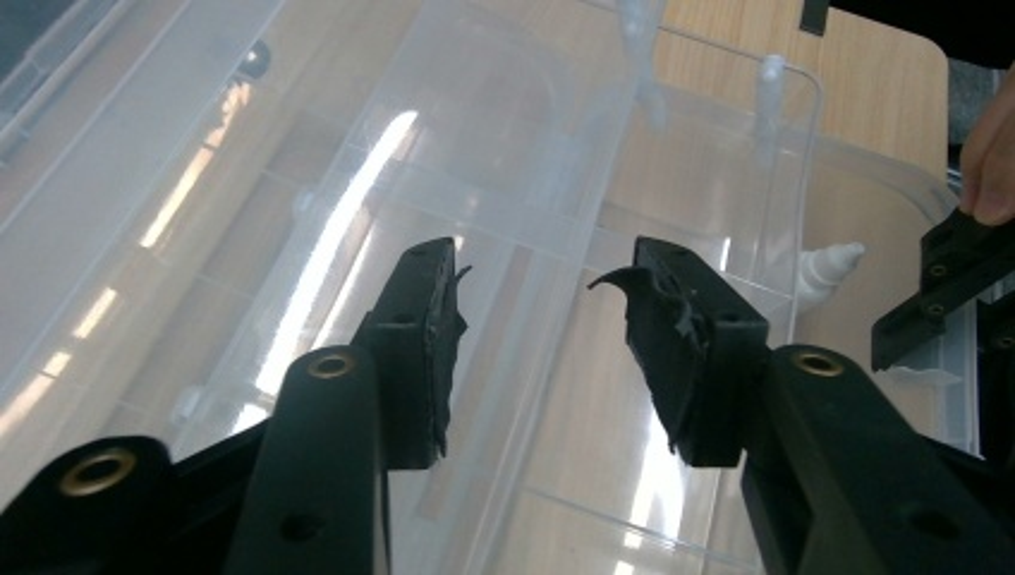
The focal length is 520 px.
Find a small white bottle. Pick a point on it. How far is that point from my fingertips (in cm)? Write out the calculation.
Where the fingertips would meet: pixel (551, 322), depth: about 11.4 cm
Small white bottle: pixel (829, 264), depth: about 26.1 cm
Ahead = object depth - fingertip depth = 26.1 - 11.4 = 14.7 cm
Right of the fingertips: about 15.3 cm
Down from the fingertips: about -1.9 cm
Total distance = sqrt(ahead^2 + right^2 + down^2) = sqrt(14.7^2 + 15.3^2 + (-1.9)^2) = 21.3 cm
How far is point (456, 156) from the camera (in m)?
0.352
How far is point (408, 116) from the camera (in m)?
0.361
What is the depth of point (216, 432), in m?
0.276
